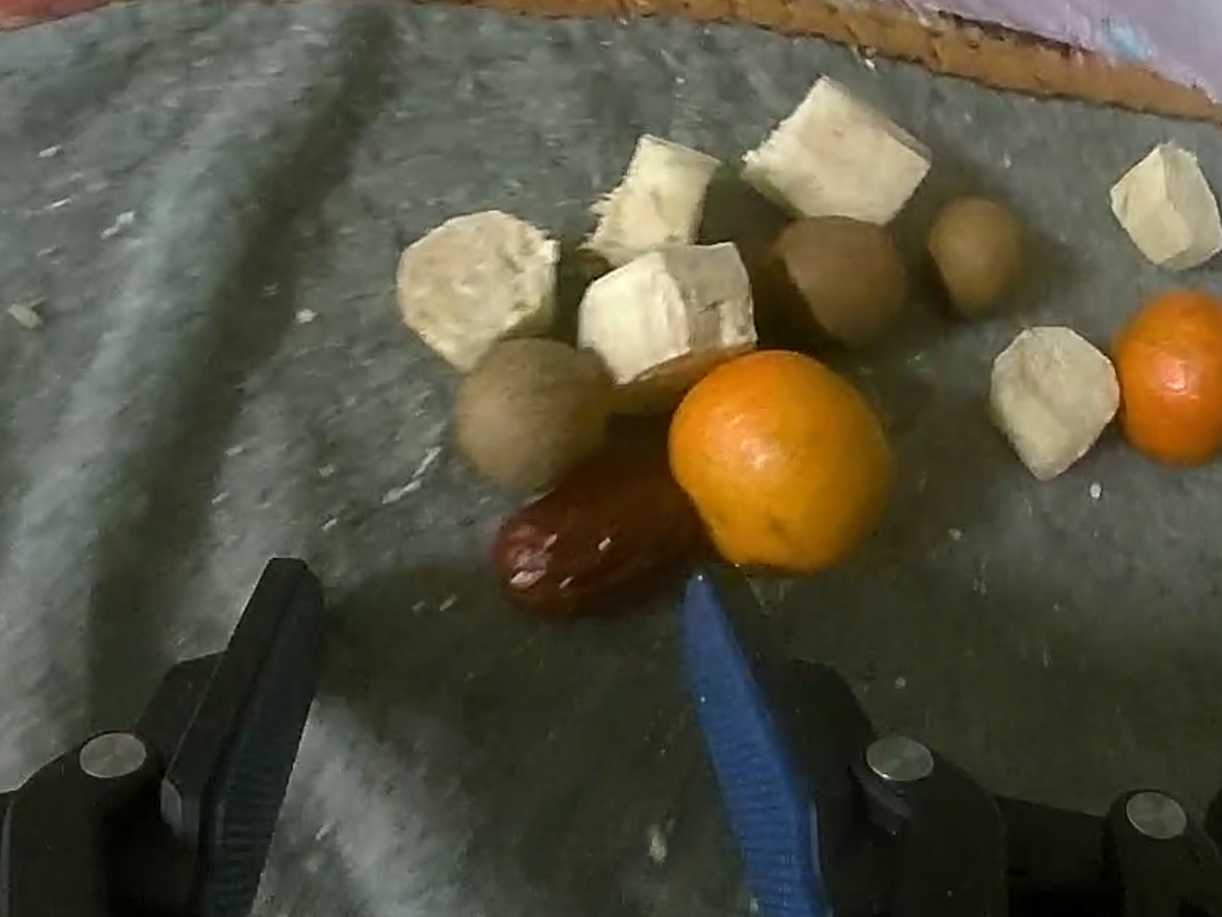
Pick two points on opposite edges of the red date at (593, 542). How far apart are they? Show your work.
Real span ≈ 2.8 cm
Edges: (505, 593), (682, 493)
Span in pixels = √((682 − 505)² + (593 − 493)²) = 203 px
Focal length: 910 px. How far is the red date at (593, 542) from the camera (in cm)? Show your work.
Depth = focal length × real span ÷ span in pixels = 910 × 2.8 ÷ 203 = 12.6 cm
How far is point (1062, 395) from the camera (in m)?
0.14
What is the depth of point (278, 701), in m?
0.09
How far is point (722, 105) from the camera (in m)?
0.17
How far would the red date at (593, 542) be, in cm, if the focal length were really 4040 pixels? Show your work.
Depth = focal length × real span ÷ span in pixels = 4040 × 2.8 ÷ 203 = 55.7 cm
